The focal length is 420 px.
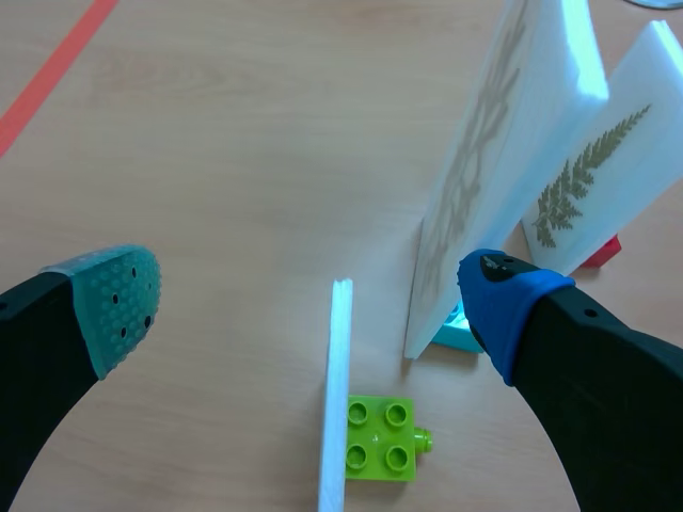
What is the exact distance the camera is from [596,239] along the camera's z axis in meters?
0.180

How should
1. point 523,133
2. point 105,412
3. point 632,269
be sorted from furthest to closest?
1. point 632,269
2. point 105,412
3. point 523,133

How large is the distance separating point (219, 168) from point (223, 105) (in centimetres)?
5.8

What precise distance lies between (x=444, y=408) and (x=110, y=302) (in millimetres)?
152

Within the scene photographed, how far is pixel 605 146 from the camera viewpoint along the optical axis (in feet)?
0.561

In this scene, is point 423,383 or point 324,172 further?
point 324,172

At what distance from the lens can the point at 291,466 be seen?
18.0 centimetres

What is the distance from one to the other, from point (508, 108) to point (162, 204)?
20.4cm

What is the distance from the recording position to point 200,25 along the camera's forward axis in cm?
33.6

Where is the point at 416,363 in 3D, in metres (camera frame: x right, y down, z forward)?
(0.033, 0.053, 0.203)

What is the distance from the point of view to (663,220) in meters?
0.247

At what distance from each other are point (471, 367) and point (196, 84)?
265mm

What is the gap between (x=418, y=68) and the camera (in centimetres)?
31.3

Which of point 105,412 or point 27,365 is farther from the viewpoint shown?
point 105,412

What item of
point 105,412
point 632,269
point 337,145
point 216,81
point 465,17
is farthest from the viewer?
point 465,17

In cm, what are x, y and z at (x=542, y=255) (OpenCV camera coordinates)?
(10.4, 0.1, 22.2)

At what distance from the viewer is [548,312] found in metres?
0.083

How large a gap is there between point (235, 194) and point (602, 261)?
0.212 m

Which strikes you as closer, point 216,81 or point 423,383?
point 423,383

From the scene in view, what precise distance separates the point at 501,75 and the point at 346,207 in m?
0.133

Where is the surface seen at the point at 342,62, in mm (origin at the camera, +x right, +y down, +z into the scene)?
(-5, -145, 315)

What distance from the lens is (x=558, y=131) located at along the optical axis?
8.3 cm

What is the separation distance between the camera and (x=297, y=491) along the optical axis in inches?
6.91
